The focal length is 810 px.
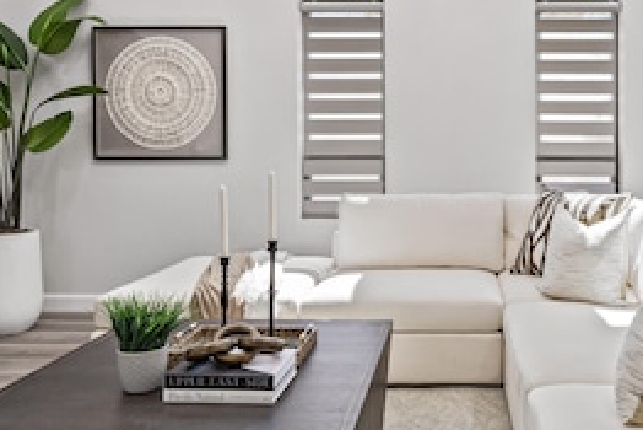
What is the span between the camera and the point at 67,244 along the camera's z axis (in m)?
5.28

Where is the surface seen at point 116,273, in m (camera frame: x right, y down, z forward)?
(-1.21, 0.34, 5.27)

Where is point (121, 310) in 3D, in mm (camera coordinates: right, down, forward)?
(-471, 225, 2107)

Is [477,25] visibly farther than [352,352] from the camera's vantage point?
Yes

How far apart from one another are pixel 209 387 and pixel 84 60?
3.63m

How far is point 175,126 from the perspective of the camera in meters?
5.10

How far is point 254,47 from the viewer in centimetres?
499

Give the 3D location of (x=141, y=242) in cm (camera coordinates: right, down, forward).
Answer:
(-107, 15, 522)

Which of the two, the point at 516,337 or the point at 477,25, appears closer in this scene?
the point at 516,337

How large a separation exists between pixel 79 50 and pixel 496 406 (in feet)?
11.3

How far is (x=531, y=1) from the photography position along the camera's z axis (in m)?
4.60

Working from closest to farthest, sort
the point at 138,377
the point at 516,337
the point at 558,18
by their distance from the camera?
1. the point at 138,377
2. the point at 516,337
3. the point at 558,18

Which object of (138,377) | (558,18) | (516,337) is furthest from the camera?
(558,18)

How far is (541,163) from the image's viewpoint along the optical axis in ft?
15.6

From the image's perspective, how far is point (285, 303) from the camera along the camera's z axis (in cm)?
354

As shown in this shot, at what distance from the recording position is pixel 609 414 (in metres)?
1.88

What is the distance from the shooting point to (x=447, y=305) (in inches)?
135

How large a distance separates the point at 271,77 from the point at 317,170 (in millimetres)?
635

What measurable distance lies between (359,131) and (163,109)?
119 centimetres

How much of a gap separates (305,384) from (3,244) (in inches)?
123

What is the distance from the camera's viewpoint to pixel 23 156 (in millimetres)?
5035

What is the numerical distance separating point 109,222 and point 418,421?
9.20 feet
